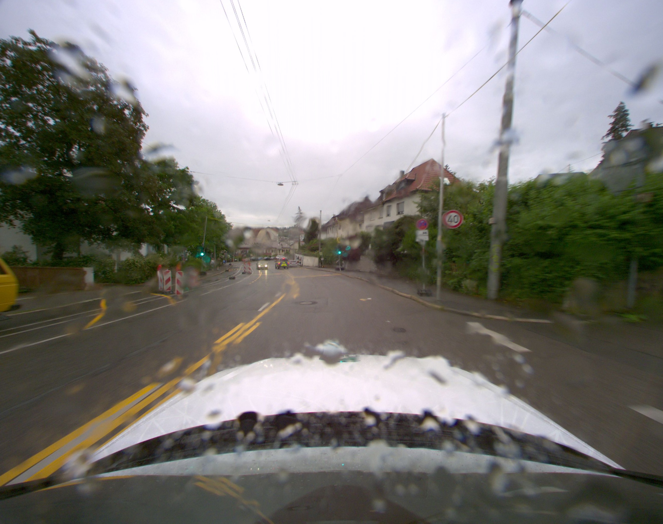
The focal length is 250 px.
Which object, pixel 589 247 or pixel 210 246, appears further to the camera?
pixel 210 246

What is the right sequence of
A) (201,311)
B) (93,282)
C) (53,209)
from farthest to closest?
(53,209), (93,282), (201,311)

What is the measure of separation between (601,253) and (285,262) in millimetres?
40111

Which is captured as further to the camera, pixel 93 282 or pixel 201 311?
pixel 93 282

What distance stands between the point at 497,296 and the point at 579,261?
8.50 ft

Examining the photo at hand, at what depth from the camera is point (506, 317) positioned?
5819 millimetres

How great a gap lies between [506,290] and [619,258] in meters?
2.73

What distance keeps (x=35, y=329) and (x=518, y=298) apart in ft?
42.1

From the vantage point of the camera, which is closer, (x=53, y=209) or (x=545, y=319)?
(x=545, y=319)

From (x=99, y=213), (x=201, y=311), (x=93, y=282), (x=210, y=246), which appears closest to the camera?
(x=201, y=311)

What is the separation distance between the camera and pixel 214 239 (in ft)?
122

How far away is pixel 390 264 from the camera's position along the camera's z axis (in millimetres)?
19755

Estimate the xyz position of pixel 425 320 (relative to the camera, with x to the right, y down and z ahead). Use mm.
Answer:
(2228, 1476, 6170)

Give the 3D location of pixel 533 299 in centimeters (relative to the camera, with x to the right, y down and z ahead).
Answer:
(559, 108, 703)

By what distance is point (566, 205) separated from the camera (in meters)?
6.53

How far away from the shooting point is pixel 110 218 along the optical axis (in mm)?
17009

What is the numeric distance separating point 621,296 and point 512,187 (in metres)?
4.48

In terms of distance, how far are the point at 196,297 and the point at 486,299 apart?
11.5 metres

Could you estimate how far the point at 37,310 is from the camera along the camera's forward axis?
8439mm

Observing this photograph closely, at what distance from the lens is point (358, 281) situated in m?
16.6

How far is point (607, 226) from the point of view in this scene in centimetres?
567

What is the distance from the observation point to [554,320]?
18.1ft

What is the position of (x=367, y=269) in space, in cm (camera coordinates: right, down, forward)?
(319, 93, 2520)
